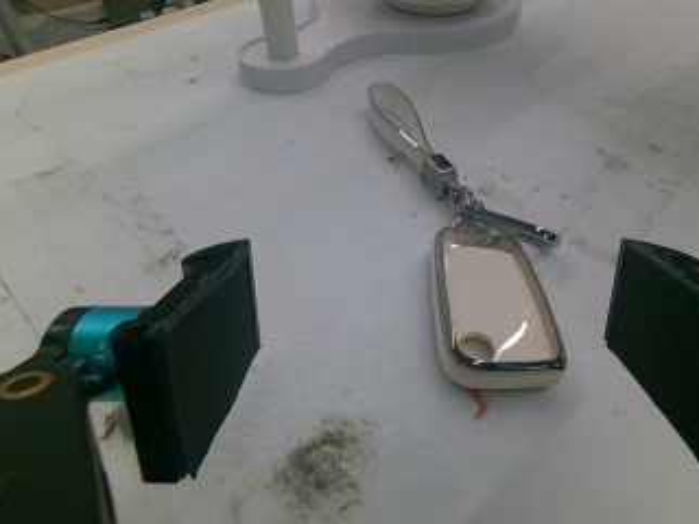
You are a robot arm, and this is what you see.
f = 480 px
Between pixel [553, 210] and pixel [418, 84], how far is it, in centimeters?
13.4
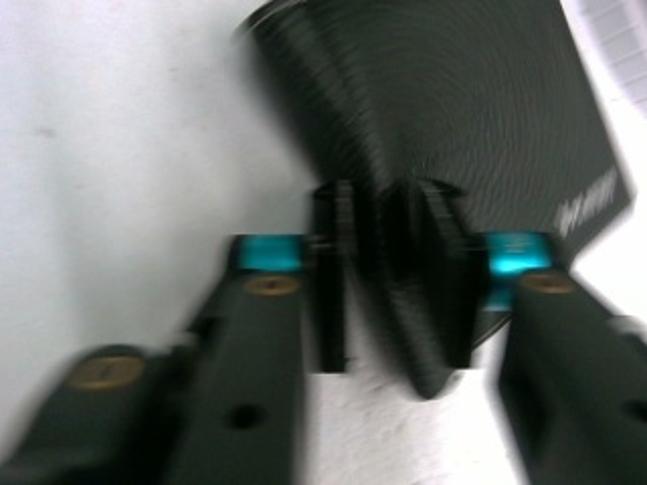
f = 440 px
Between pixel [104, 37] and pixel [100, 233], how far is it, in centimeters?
4.0
